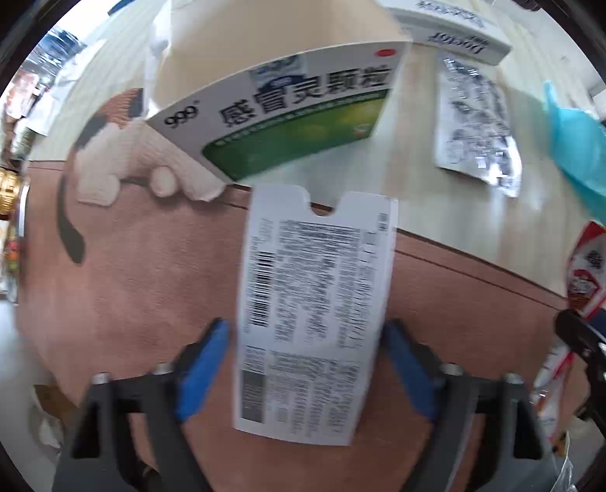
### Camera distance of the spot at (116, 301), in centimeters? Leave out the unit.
12.0

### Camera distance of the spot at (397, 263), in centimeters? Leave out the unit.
10.4

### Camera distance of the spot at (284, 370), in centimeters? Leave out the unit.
10.5

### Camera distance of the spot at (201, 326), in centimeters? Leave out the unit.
11.2

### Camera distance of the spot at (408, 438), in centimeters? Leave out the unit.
10.0

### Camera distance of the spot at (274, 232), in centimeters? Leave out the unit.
10.7

